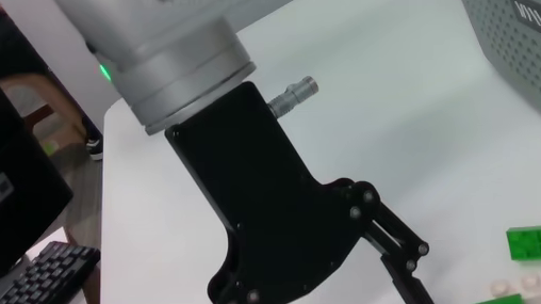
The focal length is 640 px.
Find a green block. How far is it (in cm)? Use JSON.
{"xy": [531, 243], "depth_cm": 35.3}
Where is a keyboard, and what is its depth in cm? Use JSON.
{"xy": [45, 288], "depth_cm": 84.8}
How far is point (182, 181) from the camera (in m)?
0.567
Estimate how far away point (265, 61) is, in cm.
69.0
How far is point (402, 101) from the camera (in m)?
0.523
